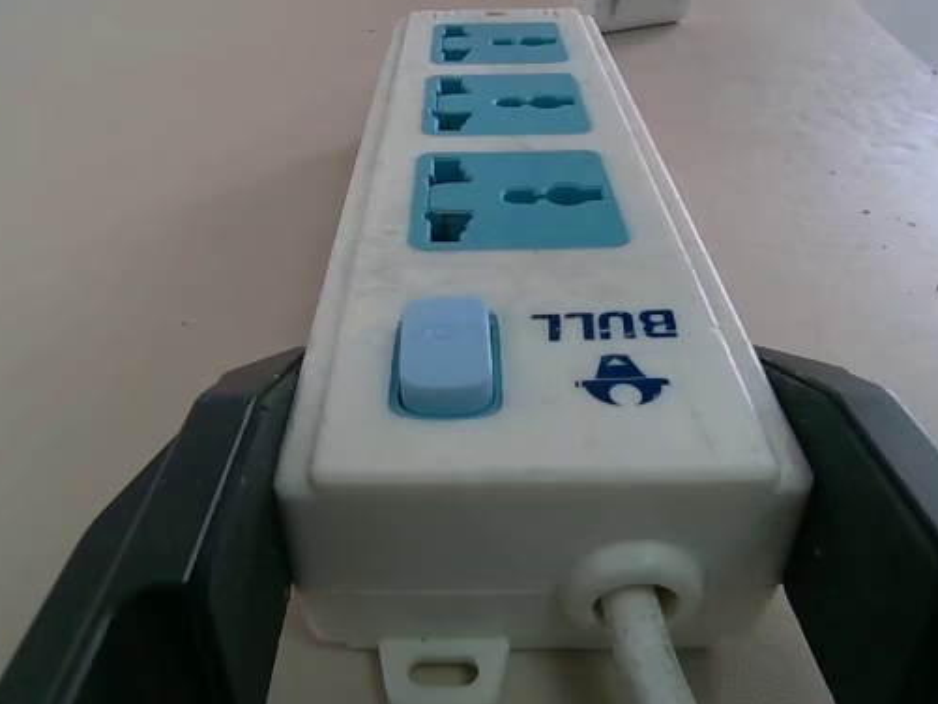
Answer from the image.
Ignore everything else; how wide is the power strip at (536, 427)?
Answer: 0.06 metres
